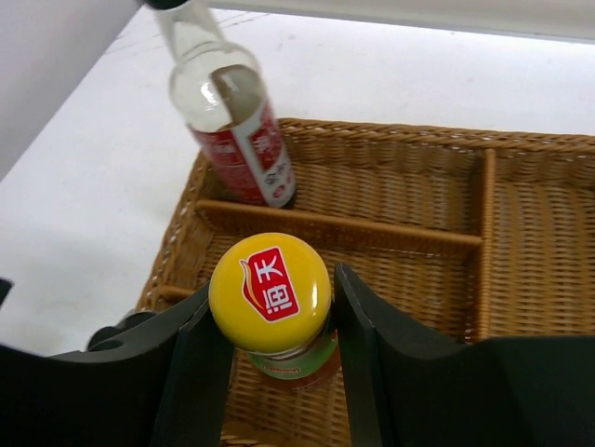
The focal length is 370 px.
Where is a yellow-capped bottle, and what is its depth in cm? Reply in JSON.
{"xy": [270, 291], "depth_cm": 10.1}
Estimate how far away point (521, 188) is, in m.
0.347
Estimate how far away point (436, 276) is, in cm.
32.9
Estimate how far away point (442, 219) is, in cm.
35.2
